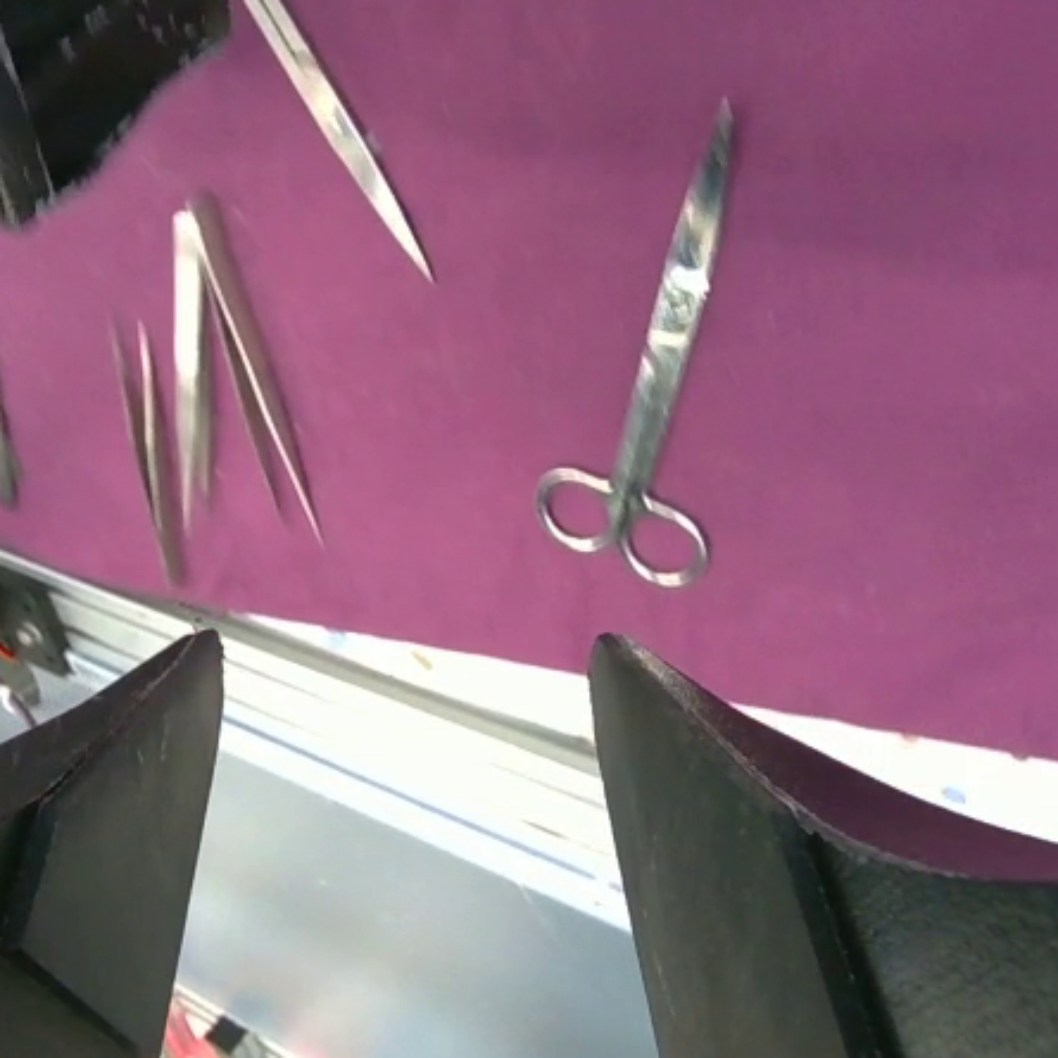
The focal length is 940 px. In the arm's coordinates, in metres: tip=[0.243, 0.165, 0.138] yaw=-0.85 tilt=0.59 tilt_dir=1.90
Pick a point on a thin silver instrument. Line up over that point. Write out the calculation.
Thin silver instrument: at (312, 79)
Where the gripper would land: (672, 339)
Gap right in the image ≈ -0.106 m
Gap up in the image ≈ 0.049 m
Image right, in the arm's axes = (cos(yaw), sin(yaw)) = (cos(-0.85), sin(-0.85)) = (0.660, -0.751)
Image up, in the arm's axes = (-sin(yaw), cos(yaw)) = (0.751, 0.660)
Move = gap right * image right + gap up * image up = -0.106 * (0.660, -0.751) + 0.049 * (0.751, 0.660) = (-0.033, 0.112) m
Goal = tip + move = (0.243, 0.165) + (-0.033, 0.112) = (0.210, 0.277) m
Distance to move = sqrt((-0.033)^2 + 0.112^2) = 0.117 m
Lined up before the move (within 0.02 m)? 0.117 >= 0.02, so no
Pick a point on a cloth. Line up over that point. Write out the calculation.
Cloth: at (909, 460)
Where the gripper would land: (672, 339)
Gap right in the image ≈ 0.060 m
Gap up in the image ≈ -0.015 m
Image right, in the arm's axes = (cos(yaw), sin(yaw)) = (cos(-0.85), sin(-0.85)) = (0.660, -0.751)
Image up, in the arm's axes = (-sin(yaw), cos(yaw)) = (0.751, 0.660)
Move = gap right * image right + gap up * image up = 0.060 * (0.660, -0.751) + (-0.015) * (0.751, 0.660) = (0.028, -0.055) m
Goal = tip + move = (0.243, 0.165) + (0.028, -0.055) = (0.271, 0.110) m
Distance to move = sqrt(0.028^2 + (-0.055)^2) = 0.062 m
Lined up before the move (within 0.02 m)? 0.062 >= 0.02, so no
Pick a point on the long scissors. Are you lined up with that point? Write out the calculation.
Long scissors: at (693, 250)
Where the gripper would land: (672, 339)
Gap right in the image ≈ 0.001 m
Gap up in the image ≈ 0.023 m
Image right, in the arm's axes = (cos(yaw), sin(yaw)) = (cos(-0.85), sin(-0.85)) = (0.660, -0.751)
Image up, in the arm's axes = (-sin(yaw), cos(yaw)) = (0.751, 0.660)
Move = gap right * image right + gap up * image up = 0.001 * (0.660, -0.751) + 0.023 * (0.751, 0.660) = (0.018, 0.014) m
Goal = tip + move = (0.243, 0.165) + (0.018, 0.014) = (0.261, 0.179) m
Distance to move = sqrt(0.018^2 + 0.014^2) = 0.023 m
Lined up (within 0.02 m)? 0.023 >= 0.02, so no
